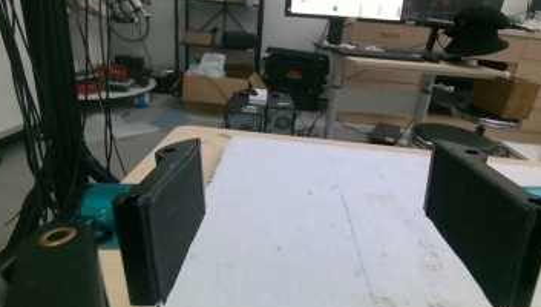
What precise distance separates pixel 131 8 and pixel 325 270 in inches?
112.83

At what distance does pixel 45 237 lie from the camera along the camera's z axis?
6.6cm

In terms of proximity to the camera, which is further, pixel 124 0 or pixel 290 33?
pixel 290 33

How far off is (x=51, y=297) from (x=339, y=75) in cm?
187.6

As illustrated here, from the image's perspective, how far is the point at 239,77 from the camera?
2.757 m

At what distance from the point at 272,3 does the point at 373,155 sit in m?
2.889

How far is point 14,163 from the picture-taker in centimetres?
176.1

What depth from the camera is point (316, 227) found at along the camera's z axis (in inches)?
10.93

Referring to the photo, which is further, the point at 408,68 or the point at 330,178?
the point at 408,68

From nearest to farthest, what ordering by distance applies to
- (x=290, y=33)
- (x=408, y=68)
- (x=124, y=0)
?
(x=408, y=68) → (x=124, y=0) → (x=290, y=33)

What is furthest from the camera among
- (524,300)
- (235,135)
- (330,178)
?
(235,135)

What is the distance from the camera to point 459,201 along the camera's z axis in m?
0.091

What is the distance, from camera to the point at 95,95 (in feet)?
7.982

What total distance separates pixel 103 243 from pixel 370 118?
273.4 centimetres

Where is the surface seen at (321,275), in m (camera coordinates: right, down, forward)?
(0.035, 0.083, 0.228)

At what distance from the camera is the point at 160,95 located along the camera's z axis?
2.982 metres

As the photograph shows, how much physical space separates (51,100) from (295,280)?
1.095 metres

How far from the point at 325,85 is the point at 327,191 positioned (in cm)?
242.3

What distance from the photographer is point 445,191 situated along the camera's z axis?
0.100m

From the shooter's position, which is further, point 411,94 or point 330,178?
point 411,94

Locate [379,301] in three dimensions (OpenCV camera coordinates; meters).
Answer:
(0.070, 0.095, 0.211)

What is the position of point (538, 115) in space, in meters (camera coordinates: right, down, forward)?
(2.222, -0.311, 2.637)

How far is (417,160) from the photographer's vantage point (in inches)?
16.87
